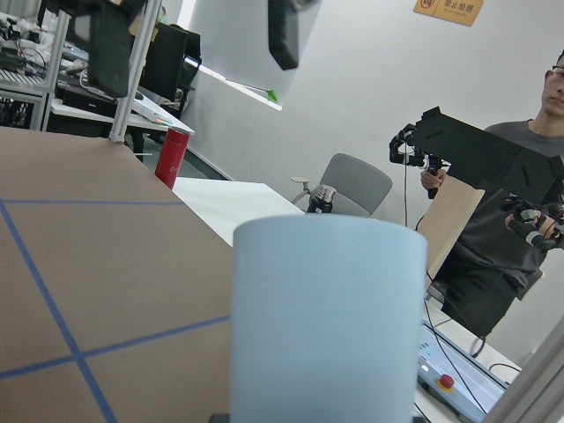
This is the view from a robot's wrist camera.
**Camera-to-pixel (x=251, y=327) range, in centimetres? Format: JSON**
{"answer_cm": 11.5}

**How far back from the lens is pixel (x=11, y=246), in centimetres? Format: JSON**
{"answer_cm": 64.0}

**Tell me which of pixel (x=494, y=143) and pixel (x=416, y=55) sits nearer to the lens. Format: JSON**
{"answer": "pixel (x=494, y=143)"}

**Give me the range from the camera to pixel (x=122, y=256). Give it in centimetres. Format: JSON**
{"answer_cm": 72.7}

**camera to pixel (x=412, y=25) distance pls
Give it in centimetres. Format: JSON**
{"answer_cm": 260.0}

